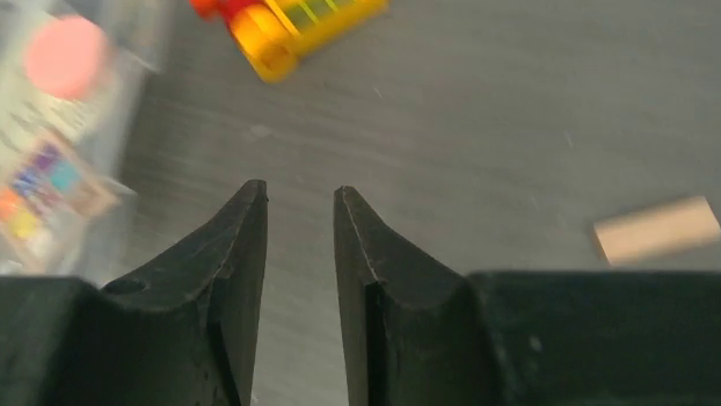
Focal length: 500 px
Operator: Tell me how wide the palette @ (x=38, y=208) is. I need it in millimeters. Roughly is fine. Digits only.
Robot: 71
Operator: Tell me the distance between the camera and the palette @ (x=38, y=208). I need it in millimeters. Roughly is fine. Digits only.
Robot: 306
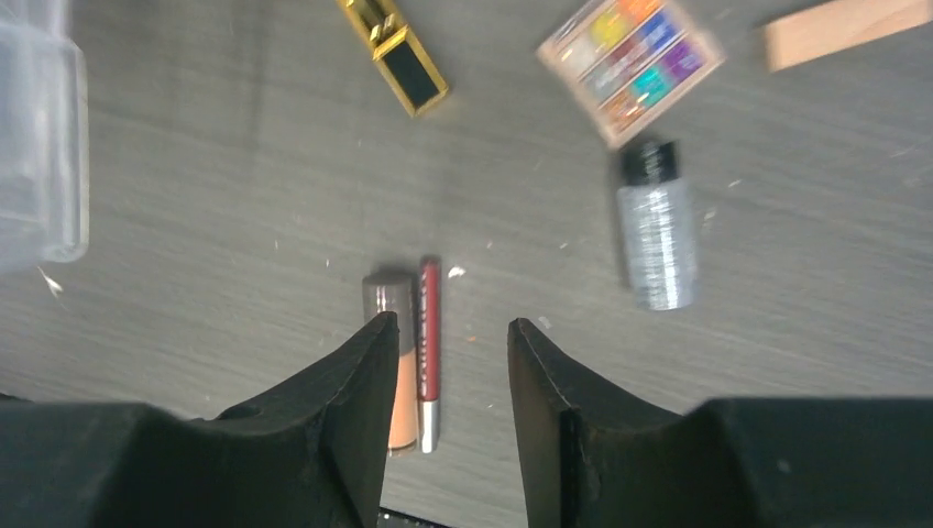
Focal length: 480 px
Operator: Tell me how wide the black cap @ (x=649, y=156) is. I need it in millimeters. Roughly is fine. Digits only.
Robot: 27
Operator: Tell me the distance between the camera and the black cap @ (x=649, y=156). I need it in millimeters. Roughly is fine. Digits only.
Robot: 245
